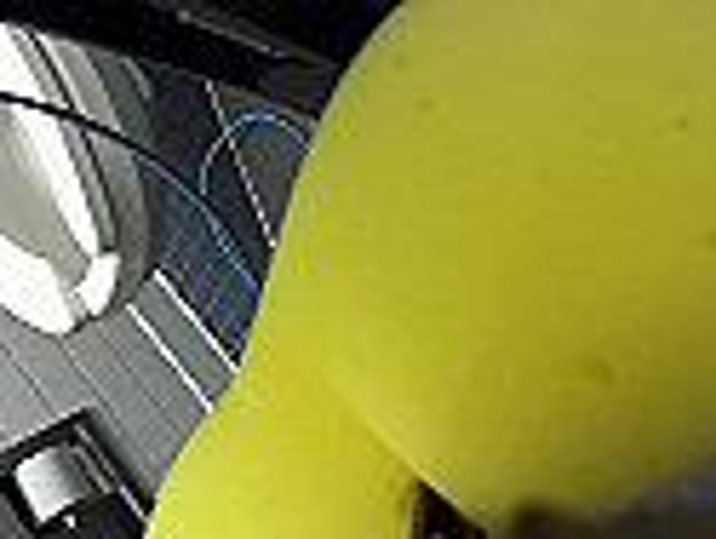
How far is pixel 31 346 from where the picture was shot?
0.985 meters

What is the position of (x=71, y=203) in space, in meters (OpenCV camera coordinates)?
(-0.283, -0.065, 0.505)

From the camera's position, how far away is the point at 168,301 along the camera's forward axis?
1.131 metres

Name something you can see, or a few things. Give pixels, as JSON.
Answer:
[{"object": "sponge", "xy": [552, 243]}]

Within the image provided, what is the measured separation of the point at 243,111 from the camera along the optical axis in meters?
0.509

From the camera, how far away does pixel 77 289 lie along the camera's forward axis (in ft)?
1.935

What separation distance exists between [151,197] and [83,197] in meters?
0.064

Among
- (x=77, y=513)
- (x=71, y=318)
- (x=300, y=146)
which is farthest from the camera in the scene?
(x=77, y=513)

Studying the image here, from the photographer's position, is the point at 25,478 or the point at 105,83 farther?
the point at 25,478

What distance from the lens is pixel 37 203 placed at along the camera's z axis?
2.175ft

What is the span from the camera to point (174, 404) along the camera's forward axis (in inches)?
39.47

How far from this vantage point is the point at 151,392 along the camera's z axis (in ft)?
3.284

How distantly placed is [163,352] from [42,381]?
0.215 m

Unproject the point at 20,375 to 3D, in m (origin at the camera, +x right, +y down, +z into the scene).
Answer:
(-0.629, 0.198, 0.949)

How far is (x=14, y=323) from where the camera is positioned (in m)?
1.003

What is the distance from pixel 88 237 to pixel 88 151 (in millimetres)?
85

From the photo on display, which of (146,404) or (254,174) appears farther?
(146,404)

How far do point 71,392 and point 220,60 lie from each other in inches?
36.42
